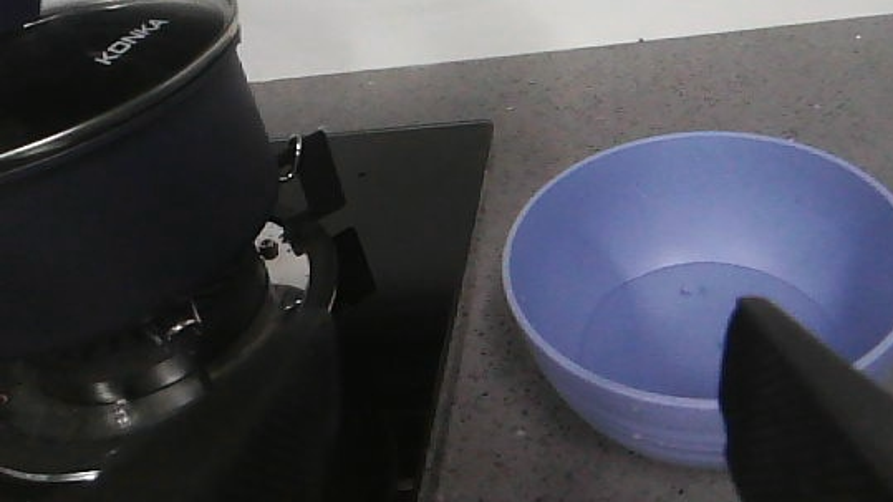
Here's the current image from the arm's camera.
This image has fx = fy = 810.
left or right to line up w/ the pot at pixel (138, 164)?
left
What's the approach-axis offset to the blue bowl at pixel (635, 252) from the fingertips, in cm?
23.3
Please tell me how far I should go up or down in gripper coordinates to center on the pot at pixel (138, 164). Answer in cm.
down 3.9
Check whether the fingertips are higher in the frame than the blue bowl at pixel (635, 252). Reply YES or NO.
NO
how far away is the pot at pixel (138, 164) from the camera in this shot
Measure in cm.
29.0
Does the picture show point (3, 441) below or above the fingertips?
below
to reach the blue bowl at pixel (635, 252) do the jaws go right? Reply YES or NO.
YES
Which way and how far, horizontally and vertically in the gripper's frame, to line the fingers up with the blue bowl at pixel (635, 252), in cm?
right 4.8, down 10.9
